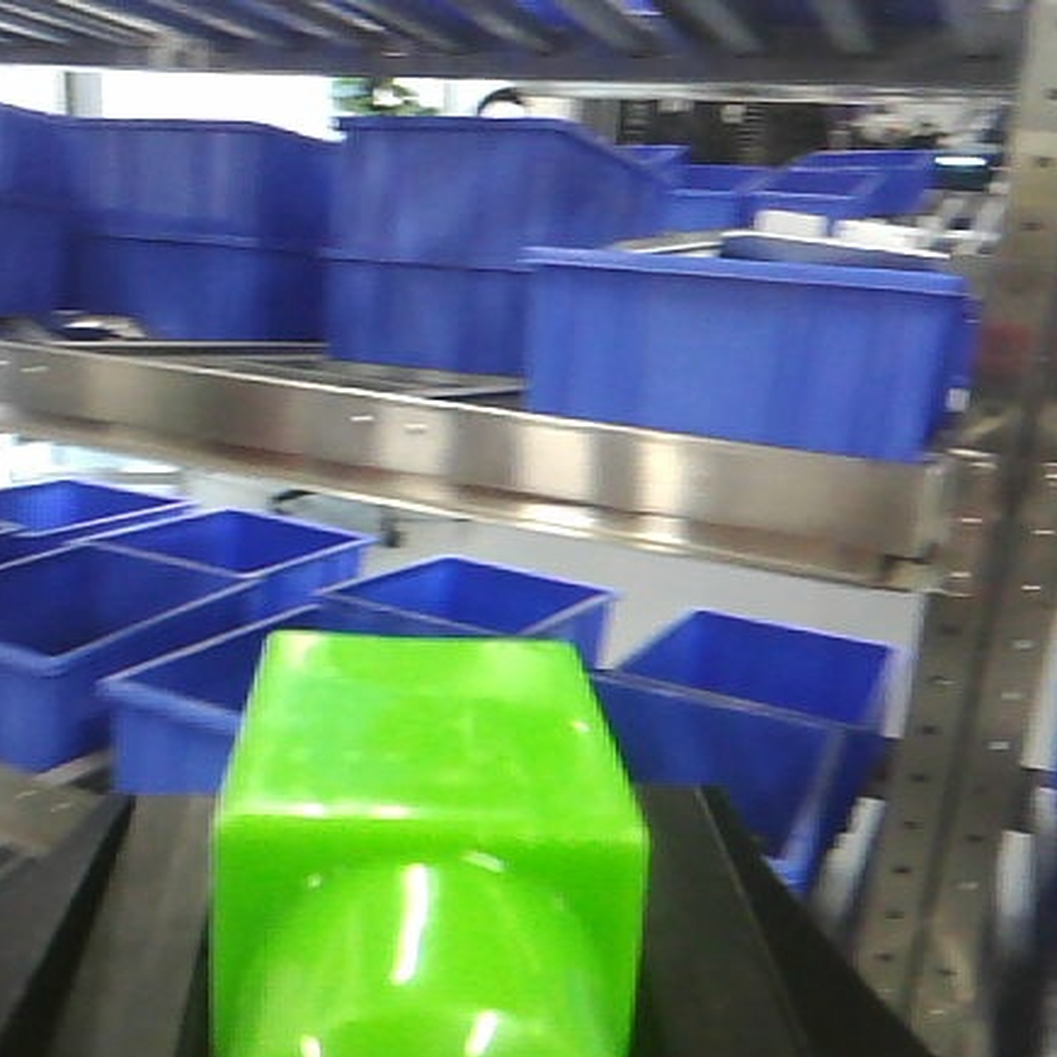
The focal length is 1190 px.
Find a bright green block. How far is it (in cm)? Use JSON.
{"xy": [425, 900], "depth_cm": 8.6}
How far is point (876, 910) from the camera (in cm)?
120.6
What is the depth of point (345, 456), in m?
1.158
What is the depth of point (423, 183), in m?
1.556
